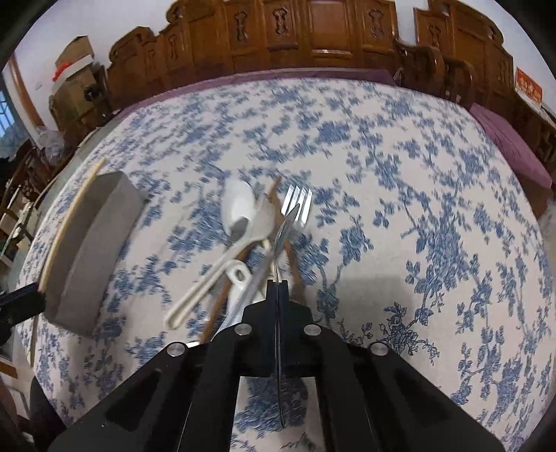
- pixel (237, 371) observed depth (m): 0.063
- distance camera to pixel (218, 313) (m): 0.156
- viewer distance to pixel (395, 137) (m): 0.253
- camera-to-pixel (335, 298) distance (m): 0.153
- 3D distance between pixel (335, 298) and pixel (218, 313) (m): 0.091
